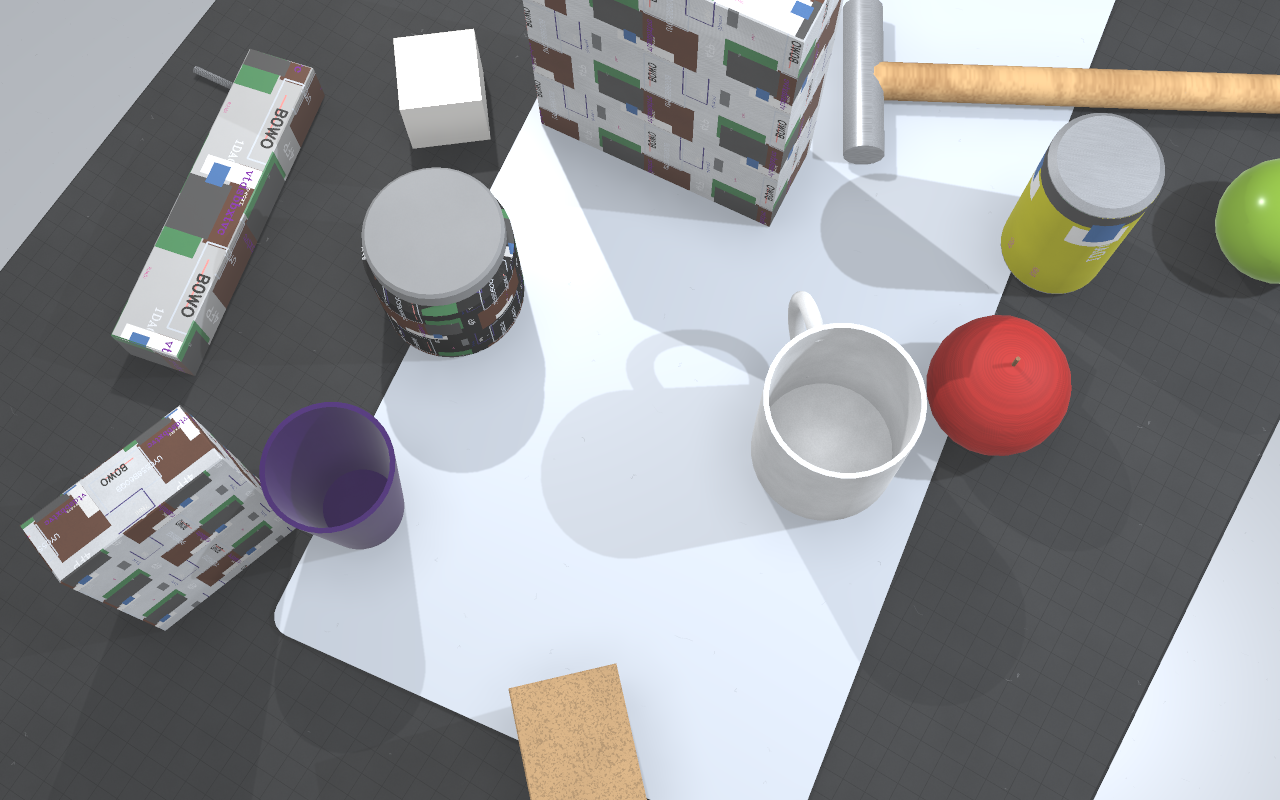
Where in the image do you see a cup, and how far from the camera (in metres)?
[334,475], 0.865 metres

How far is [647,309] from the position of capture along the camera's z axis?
0.907 metres

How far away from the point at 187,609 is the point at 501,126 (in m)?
0.369

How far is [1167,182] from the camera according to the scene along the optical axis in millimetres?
934

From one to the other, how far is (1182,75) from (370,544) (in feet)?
1.967

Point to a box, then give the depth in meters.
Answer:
(220, 213), 0.892 meters

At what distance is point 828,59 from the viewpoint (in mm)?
826

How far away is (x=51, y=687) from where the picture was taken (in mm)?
841

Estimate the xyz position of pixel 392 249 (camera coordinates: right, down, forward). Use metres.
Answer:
(-0.142, -0.086, 0.815)

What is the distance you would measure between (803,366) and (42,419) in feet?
1.557

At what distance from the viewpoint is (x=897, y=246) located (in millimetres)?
919

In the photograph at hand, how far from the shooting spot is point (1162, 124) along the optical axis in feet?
3.106

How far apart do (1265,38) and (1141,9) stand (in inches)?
3.33

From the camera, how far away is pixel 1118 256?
91.8cm

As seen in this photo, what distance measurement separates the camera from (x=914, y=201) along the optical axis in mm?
928

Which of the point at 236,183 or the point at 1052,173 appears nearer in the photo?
the point at 1052,173

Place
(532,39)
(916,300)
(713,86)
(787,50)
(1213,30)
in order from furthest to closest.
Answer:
(1213,30)
(916,300)
(532,39)
(713,86)
(787,50)

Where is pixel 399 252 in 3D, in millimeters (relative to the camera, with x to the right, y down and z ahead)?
(-138, -84, 814)
